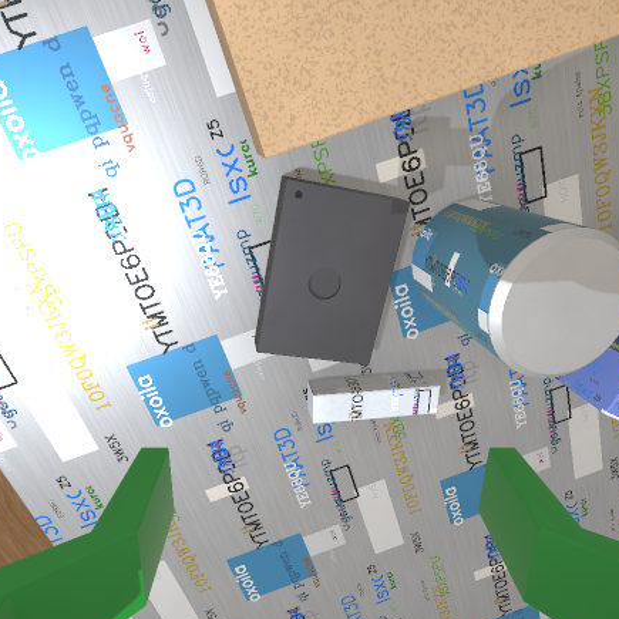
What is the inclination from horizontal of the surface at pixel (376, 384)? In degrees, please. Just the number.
88

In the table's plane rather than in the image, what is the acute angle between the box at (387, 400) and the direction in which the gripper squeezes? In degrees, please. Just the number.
1

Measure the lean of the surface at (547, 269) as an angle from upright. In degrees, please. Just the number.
90

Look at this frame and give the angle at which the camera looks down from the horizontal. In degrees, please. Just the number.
69

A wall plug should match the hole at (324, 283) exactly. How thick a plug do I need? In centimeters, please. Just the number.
2.0

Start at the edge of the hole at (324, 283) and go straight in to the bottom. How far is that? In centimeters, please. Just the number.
0.4

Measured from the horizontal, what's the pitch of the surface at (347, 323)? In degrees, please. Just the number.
0

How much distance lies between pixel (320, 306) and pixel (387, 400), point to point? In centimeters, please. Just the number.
8.1

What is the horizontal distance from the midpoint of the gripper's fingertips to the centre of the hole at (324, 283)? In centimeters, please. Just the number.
3.9

